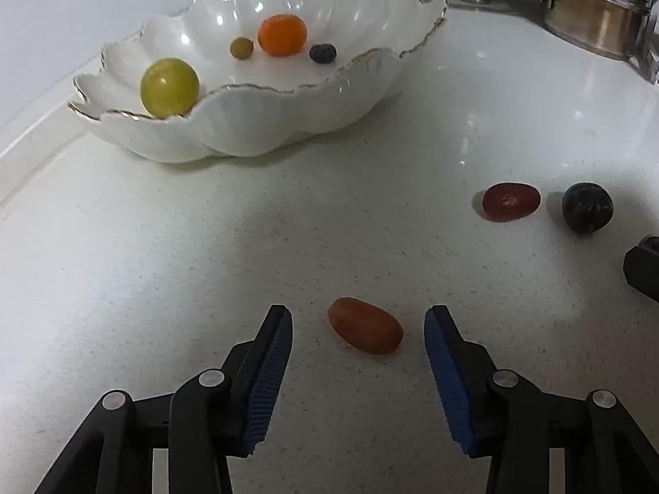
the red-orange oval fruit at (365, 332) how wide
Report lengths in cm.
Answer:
1.7 cm or so.
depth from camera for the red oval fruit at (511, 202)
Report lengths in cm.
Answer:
Somewhere near 15.6 cm.
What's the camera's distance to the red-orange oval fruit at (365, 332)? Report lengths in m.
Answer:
About 0.121 m from the camera.
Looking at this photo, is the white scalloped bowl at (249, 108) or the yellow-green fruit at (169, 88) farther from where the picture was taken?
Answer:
The yellow-green fruit is further away.
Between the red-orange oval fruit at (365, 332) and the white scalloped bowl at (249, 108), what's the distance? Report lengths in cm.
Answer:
Roughly 10.0 cm in a straight line.
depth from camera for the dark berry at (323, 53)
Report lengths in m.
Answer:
That's 0.259 m.
